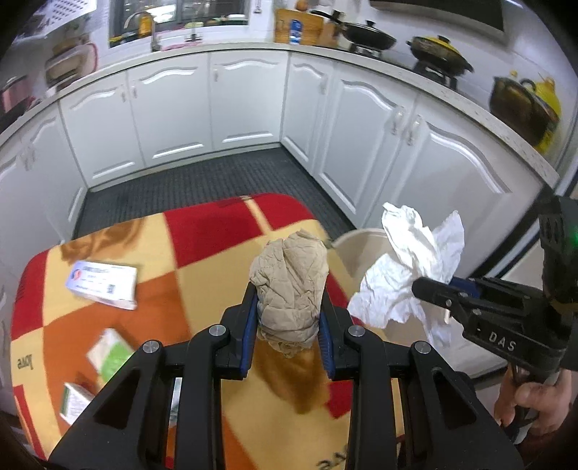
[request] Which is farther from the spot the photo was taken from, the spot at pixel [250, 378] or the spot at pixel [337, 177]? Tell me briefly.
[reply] The spot at pixel [337, 177] is further away.
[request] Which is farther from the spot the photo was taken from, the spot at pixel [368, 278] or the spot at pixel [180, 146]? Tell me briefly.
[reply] The spot at pixel [180, 146] is further away.
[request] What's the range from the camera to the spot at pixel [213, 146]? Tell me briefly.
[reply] Depth: 1271 mm.
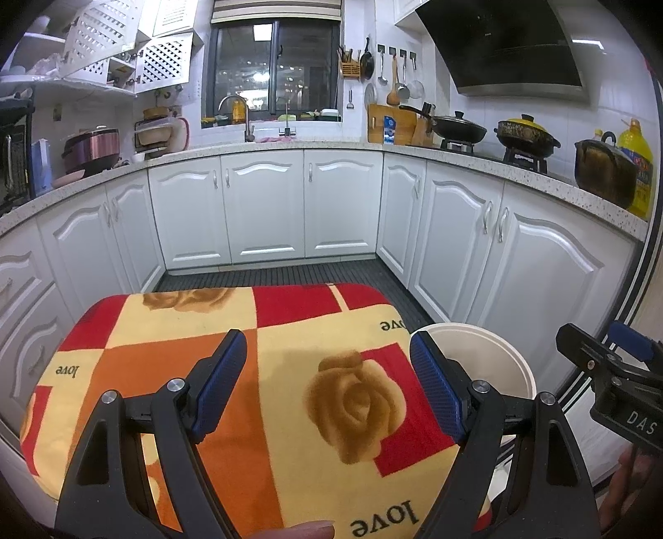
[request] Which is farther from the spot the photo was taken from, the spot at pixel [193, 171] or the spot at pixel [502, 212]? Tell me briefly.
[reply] The spot at pixel [193, 171] is further away.
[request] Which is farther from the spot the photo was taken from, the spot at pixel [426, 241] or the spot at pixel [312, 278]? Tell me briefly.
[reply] The spot at pixel [312, 278] is further away.
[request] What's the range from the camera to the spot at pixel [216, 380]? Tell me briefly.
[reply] Depth: 79 mm.
